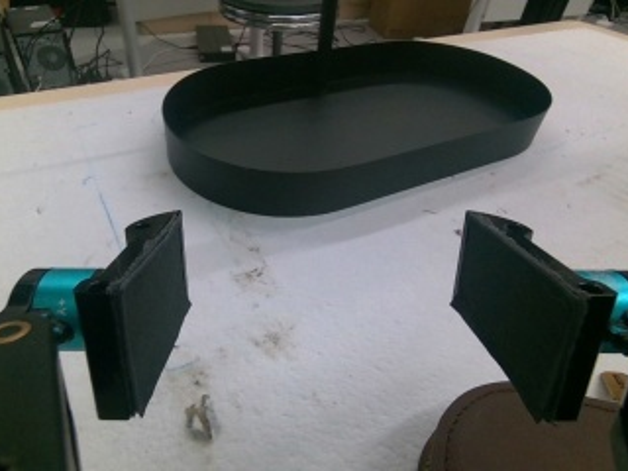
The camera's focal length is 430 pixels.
**Is the surface at 169,110 or the surface at 150,46 the nearer one? Tell me briefly.**
The surface at 169,110, it seems.

**Is the surface at 69,50 or the surface at 167,22 the nearer one? Tell me briefly.**
The surface at 69,50, it seems.

**Is the surface at 91,218 or the surface at 471,442 the nearer one? Tell me briefly.**
The surface at 471,442, it seems.

**distance camera the surface at 391,305
(in cm) Answer in a sentence.**
The surface at 391,305 sits about 20.0 centimetres away.

**So how far is the surface at 471,442 from the surface at 167,22? (in cm) Tell me briefly.**
253.3 centimetres or so.

